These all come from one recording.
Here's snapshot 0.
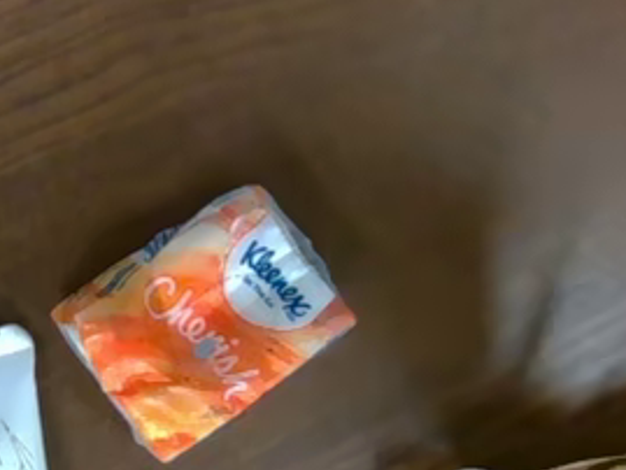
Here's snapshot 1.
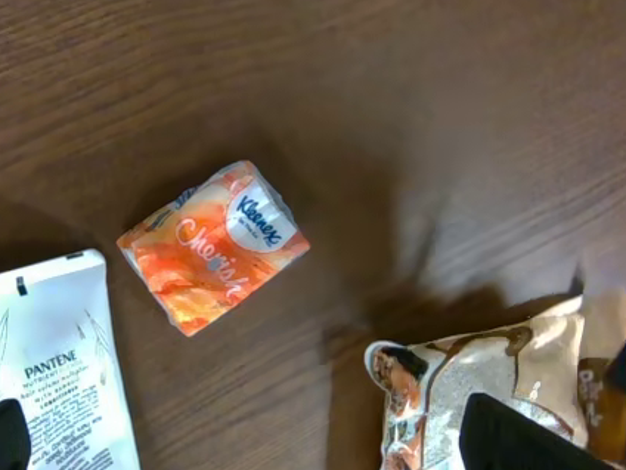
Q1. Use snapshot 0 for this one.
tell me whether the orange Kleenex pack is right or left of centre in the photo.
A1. Left

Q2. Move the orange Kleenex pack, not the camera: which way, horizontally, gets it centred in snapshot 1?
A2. Right

